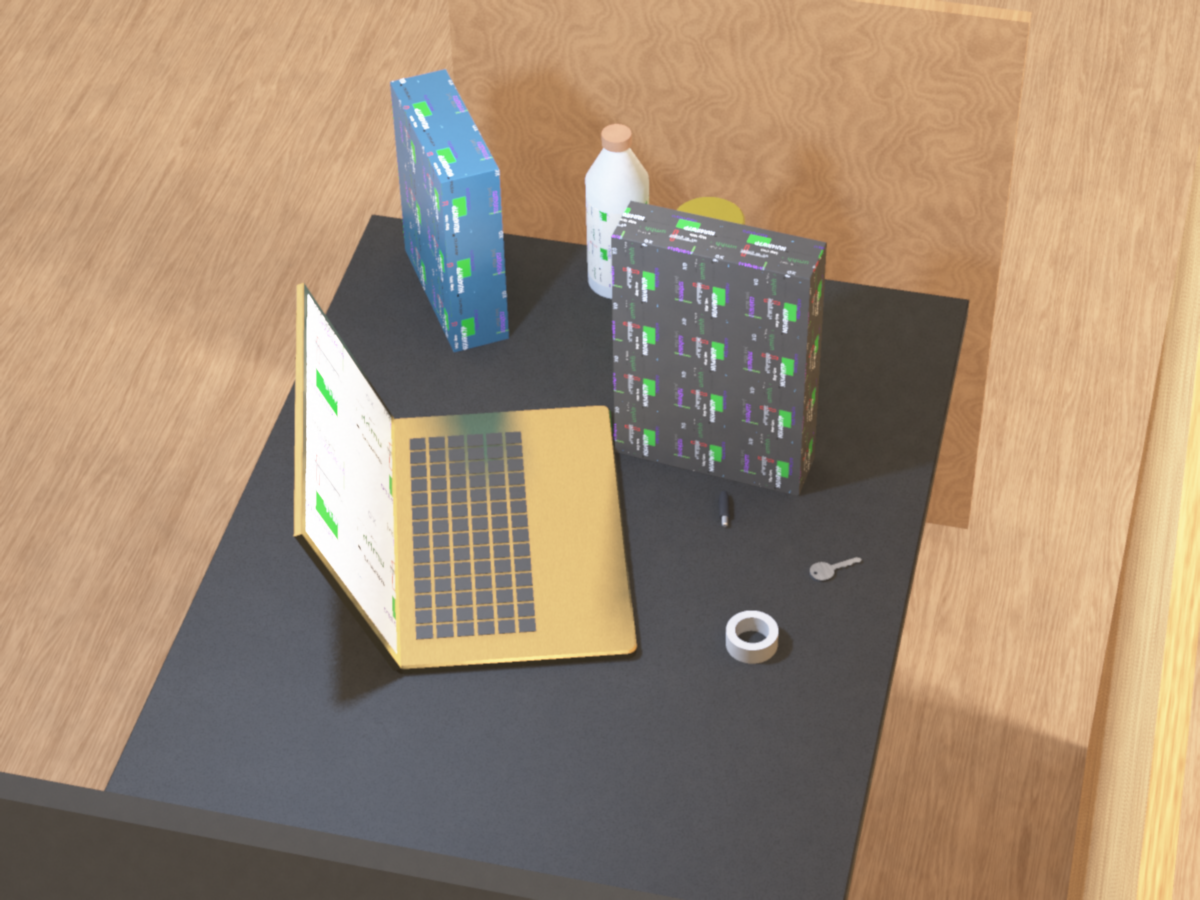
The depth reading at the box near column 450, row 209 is 8.4 feet.
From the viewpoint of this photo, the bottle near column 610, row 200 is 8.7 feet away.
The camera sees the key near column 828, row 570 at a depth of 8.1 feet.
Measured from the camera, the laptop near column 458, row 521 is 8.2 feet away.
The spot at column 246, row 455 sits 11.8 feet from the camera.
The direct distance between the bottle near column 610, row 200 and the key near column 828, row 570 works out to 1.5 feet.
